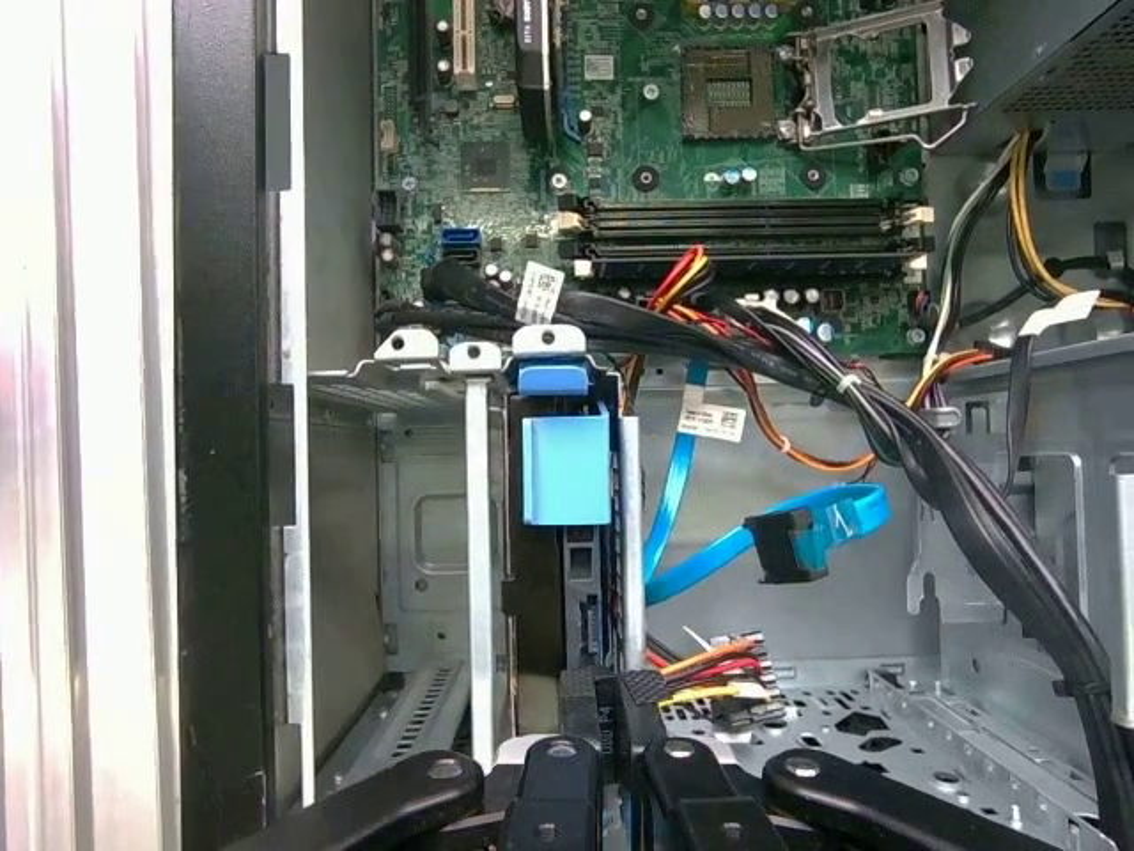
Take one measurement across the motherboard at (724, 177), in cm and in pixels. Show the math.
Real size ≈ 24.3 cm
Endpoints: (376, 177), (922, 177)
Apparent size = 922 − 376 = 546 px
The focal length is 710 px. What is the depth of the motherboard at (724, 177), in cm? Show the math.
Distance from the camera = focal length × real size / apparent size = 710 × 24.3 / 546 = 31.6 cm
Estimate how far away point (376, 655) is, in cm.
29.4
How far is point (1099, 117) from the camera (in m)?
0.291
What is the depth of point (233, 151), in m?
0.153
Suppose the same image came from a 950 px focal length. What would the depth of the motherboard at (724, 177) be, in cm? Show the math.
Distance from the camera = focal length × real size / apparent size = 950 × 24.3 / 546 = 42.3 cm
